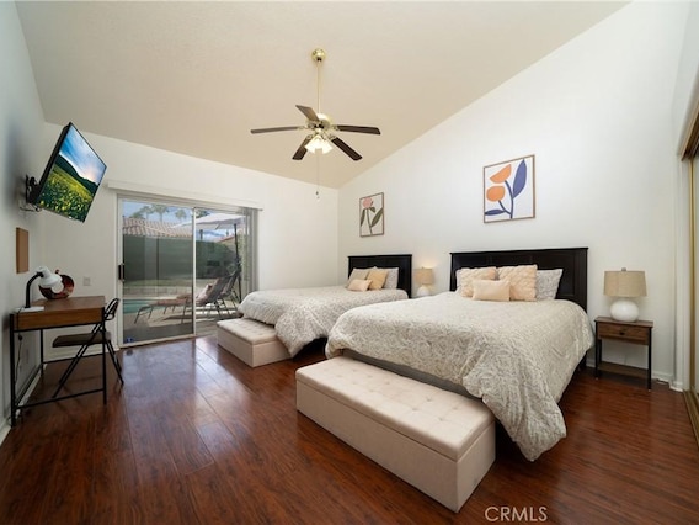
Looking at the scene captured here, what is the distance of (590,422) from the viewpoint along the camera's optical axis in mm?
1909

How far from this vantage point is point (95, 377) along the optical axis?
116 inches

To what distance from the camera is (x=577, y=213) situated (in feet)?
9.79

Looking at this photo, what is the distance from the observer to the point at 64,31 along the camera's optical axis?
247 cm

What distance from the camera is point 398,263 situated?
4769 mm

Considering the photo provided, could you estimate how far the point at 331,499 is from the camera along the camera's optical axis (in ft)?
4.43

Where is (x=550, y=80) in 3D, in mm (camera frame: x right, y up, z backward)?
(2372, 2129, -3142)

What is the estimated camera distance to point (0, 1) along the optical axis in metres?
2.02

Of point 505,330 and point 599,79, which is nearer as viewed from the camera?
point 505,330

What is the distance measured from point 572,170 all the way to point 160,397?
4.70 m

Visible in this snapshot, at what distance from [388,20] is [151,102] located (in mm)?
2719

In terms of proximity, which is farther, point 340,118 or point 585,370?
point 340,118

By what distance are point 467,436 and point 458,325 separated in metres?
0.65

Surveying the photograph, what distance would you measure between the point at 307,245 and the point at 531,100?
4226 millimetres

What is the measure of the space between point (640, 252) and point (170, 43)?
487 cm

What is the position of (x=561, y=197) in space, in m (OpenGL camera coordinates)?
(2.46, 0.75, -3.08)

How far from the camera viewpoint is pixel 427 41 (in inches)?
110

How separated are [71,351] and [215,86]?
358cm

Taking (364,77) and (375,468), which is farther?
(364,77)

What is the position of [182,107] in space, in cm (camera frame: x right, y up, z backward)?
(-194, 182, -339)

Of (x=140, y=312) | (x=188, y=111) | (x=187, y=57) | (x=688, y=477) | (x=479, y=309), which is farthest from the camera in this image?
(x=140, y=312)

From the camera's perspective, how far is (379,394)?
171cm

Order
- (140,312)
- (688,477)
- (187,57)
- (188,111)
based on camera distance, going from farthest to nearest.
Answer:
(140,312), (188,111), (187,57), (688,477)
